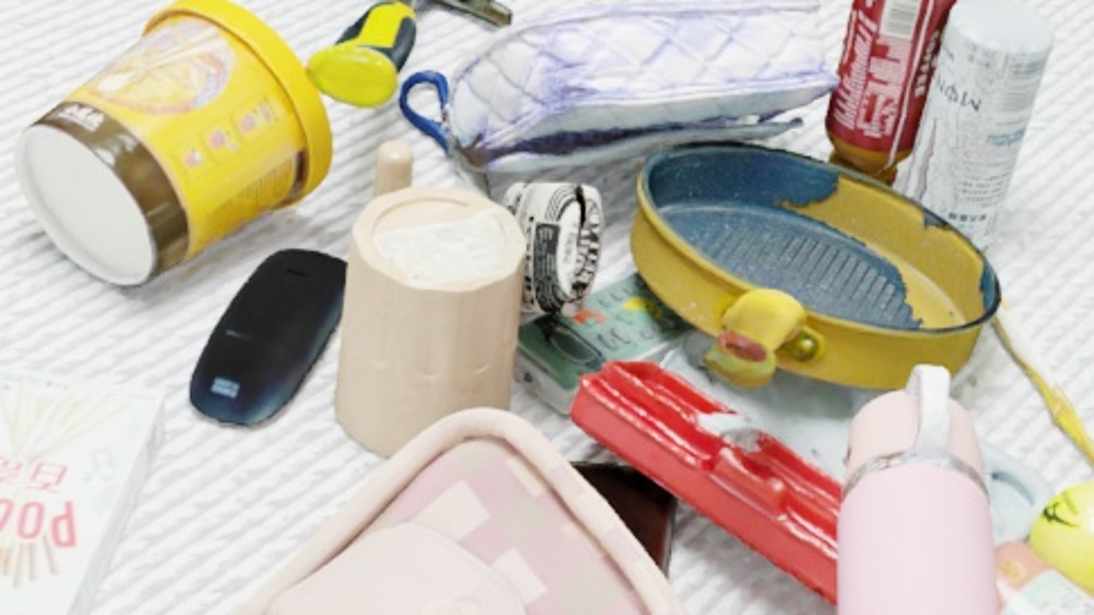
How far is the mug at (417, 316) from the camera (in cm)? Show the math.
Opposite edges: (408, 145), (374, 454)
Actual size parallel to the image plane ≈ 14.7 cm
Size in the image = sqrt((408 - 374)^2 + (454 - 145)^2) = 311 px
Focal length ≈ 2070 px
Distance from the camera = focal length * actual size / size in the image = 2070 * 14.7 / 311 = 97.8 cm
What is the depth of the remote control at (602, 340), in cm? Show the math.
Opposite edges: (521, 383), (661, 303)
Actual size parallel to the image plane ≈ 8.2 cm
Size in the image = sqrt((661 - 521)^2 + (383 - 303)^2) = 161 px
Distance from the camera = focal length * actual size / size in the image = 2070 * 8.2 / 161 = 105.4 cm
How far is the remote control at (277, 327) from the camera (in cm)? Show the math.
Opposite edges: (322, 251), (216, 422)
Actual size parallel to the image plane ≈ 9.8 cm
Size in the image = sqrt((322 - 216)^2 + (422 - 251)^2) = 201 px
Distance from the camera = focal length * actual size / size in the image = 2070 * 9.8 / 201 = 100.9 cm
